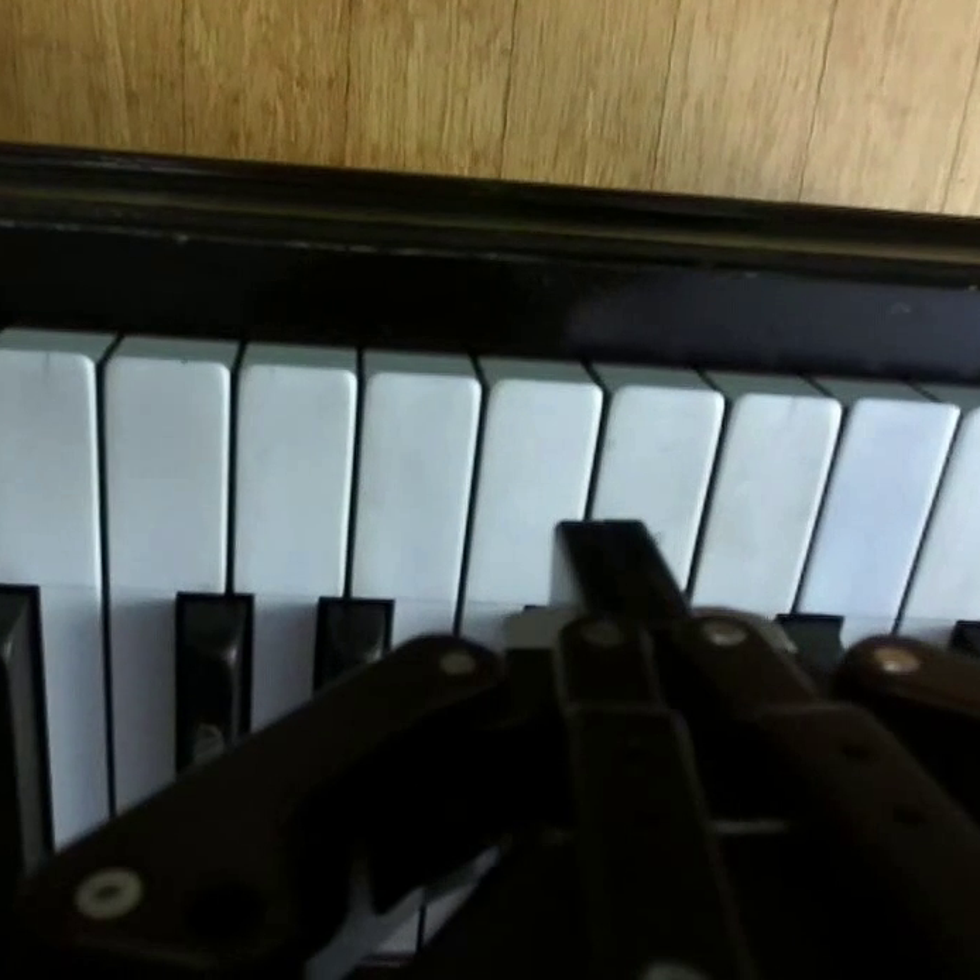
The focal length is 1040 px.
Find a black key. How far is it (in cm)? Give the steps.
Location: (215, 670)
Opposite edges: (175, 682), (250, 682)
Size in the image = 250 − 175 = 75 px
Real size ≈ 1.5 cm
Distance from the camera = focal length × real size / size in the image = 1040 × 1.5 / 75 = 20.8 cm
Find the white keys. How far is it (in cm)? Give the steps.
Location: (407, 487)
Opposite edges: (357, 494), (469, 504)
Size in the image = √((469 − 357)² + (504 − 494)²) = 112 px
Real size ≈ 2.2 cm
Distance from the camera = focal length × real size / size in the image = 1040 × 2.2 / 112 = 20.4 cm
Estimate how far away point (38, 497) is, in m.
0.197
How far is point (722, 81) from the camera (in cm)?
89.0
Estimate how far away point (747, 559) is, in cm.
21.3
